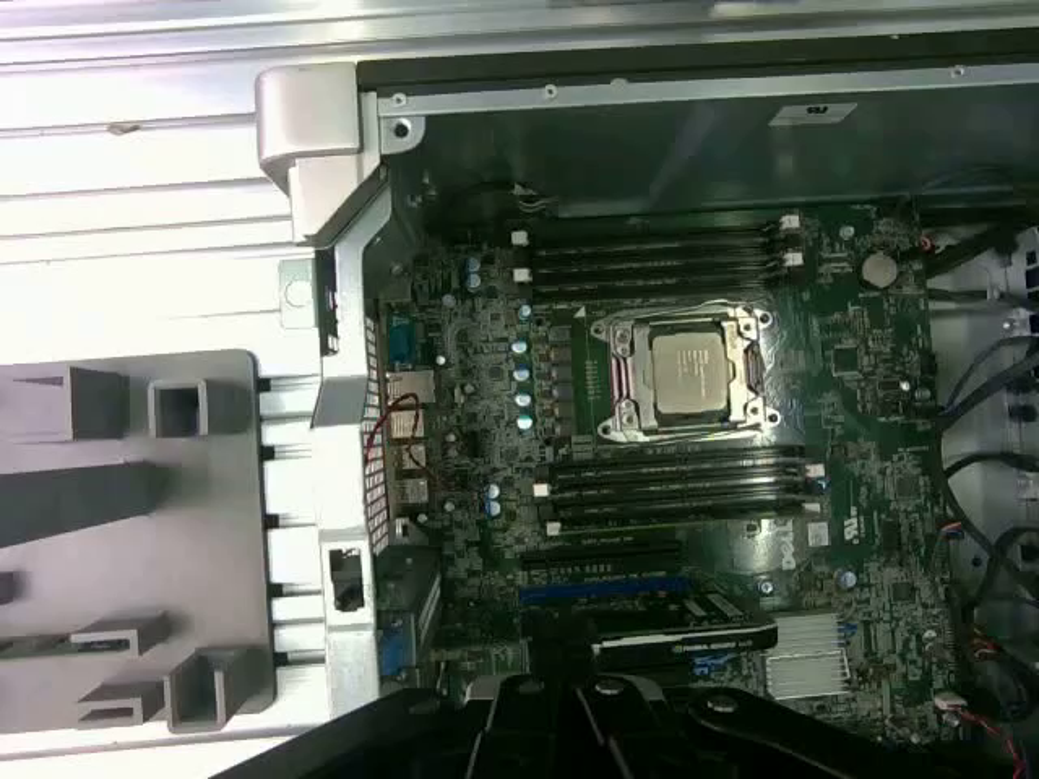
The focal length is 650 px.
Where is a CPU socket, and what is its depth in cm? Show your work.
Pixel: (687, 377)
Endpoints: (610, 377), (763, 367)
Apparent size = sqrt((763 - 610)**2 + (377 - 367)**2) = 153 px
Physical size ~ 8.5 cm
Depth = focal length * physical size / apparent size = 650 * 8.5 / 153 = 36.1 cm
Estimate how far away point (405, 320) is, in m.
0.353
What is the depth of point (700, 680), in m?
0.353
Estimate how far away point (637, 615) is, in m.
0.305
